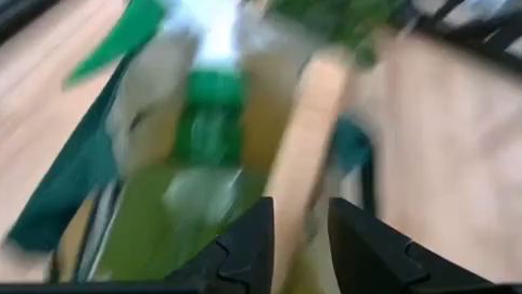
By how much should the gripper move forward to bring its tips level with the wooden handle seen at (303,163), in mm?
Still 26 millimeters.

